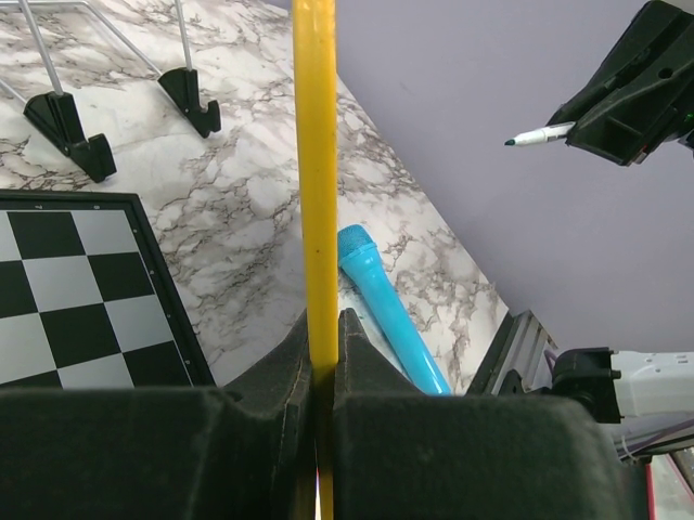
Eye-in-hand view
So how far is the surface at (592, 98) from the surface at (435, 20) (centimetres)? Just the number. 55.5
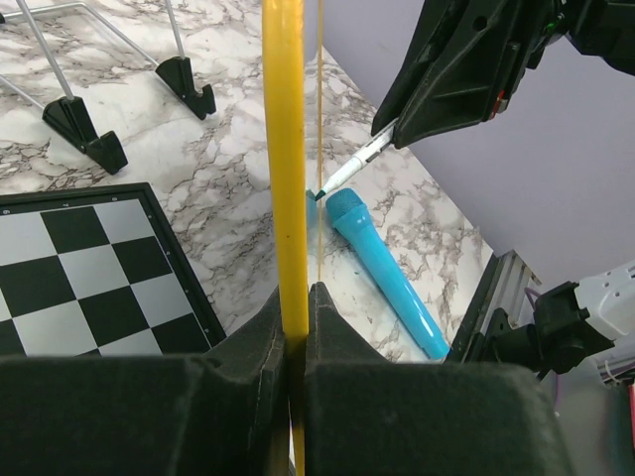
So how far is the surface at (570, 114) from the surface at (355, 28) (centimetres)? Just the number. 43.1
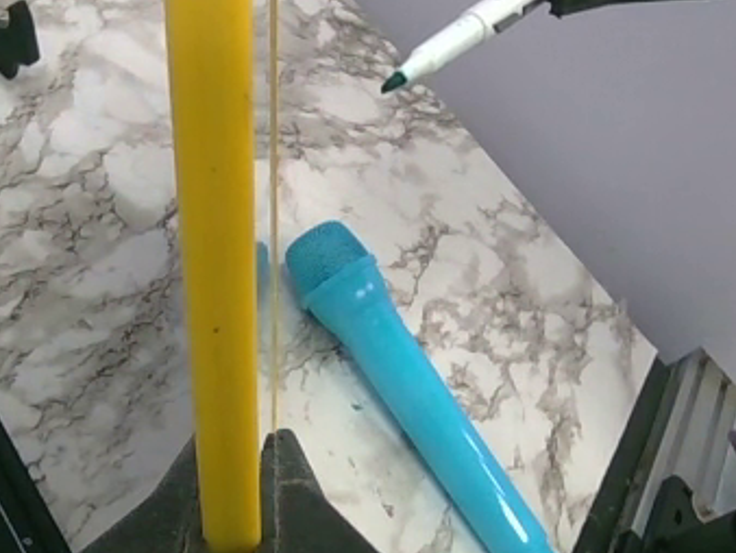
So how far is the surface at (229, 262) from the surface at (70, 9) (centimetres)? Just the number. 49.9
